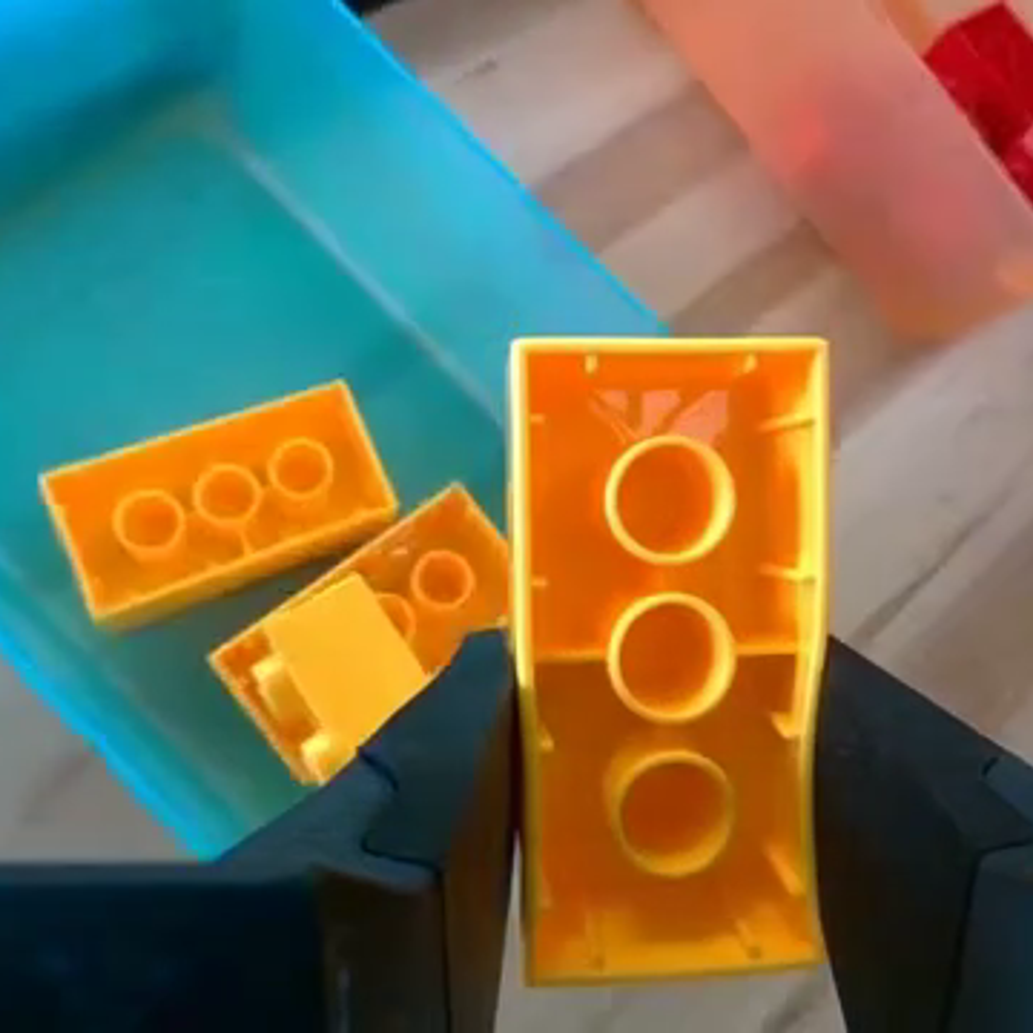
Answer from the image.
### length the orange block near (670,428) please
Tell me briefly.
Approximately 6 centimeters.

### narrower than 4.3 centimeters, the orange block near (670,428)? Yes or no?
yes

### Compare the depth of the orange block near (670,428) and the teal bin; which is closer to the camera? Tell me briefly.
Going with the orange block.

